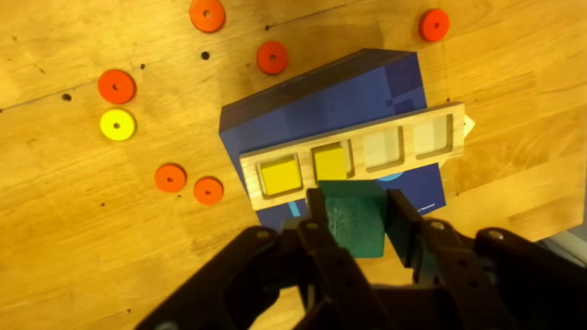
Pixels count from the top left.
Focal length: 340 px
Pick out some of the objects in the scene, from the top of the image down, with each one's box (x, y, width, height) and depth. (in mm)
orange disc: [419, 9, 30, 33], 414 mm
orange disc: [257, 41, 31, 34], 391 mm
blue box: [219, 50, 227, 181], 303 mm
orange disc: [98, 70, 38, 34], 375 mm
wooden tray: [240, 102, 225, 108], 322 mm
yellow disc: [100, 109, 36, 32], 385 mm
yellow block: [312, 143, 35, 39], 304 mm
yellow block: [260, 155, 42, 40], 306 mm
orange disc: [155, 164, 32, 28], 421 mm
orange disc: [194, 177, 29, 28], 436 mm

